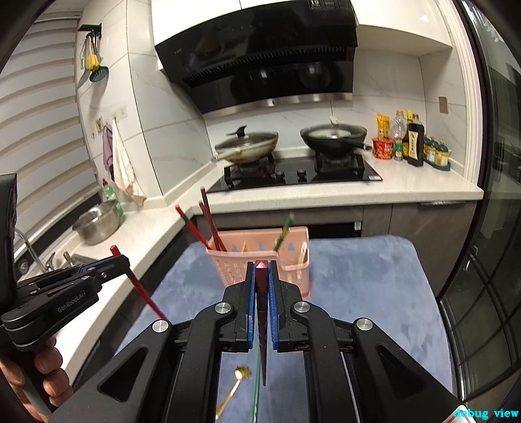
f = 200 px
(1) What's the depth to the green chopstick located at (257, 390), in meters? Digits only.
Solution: 0.244
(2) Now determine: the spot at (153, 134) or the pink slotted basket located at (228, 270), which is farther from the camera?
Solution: spot at (153, 134)
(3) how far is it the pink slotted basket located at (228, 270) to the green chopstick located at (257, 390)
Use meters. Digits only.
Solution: 0.237
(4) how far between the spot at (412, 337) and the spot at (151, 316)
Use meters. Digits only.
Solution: 0.582
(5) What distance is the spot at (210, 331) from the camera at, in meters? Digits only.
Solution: 0.063
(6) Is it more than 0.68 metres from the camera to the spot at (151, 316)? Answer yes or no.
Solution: No.
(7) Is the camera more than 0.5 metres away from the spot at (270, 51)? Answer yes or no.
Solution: Yes.
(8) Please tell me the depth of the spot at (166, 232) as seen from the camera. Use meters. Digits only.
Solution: 0.650
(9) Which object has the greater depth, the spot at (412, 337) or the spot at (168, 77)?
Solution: spot at (168, 77)
